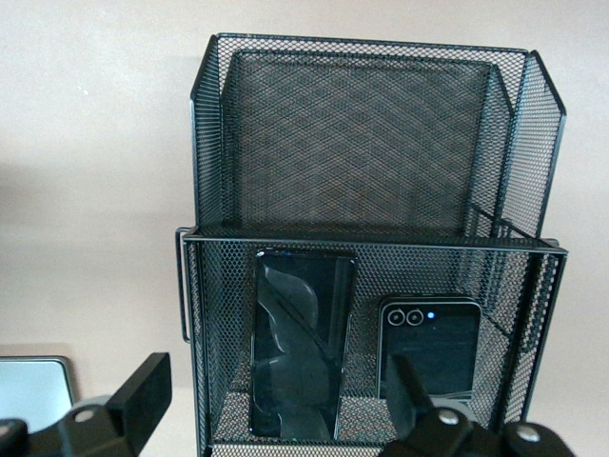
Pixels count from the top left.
Filling the blank in 'the long phone @ (300, 343) is to the ___ of the folded phone @ (428, 347)', which word makes it false, right or left?
A) right
B) left
A
Suppose the robot is aiming for the folded phone @ (428, 347) but is positioned above the long phone @ (300, 343) by mistake. To fix this, should it move right or left?
A) left
B) right
B
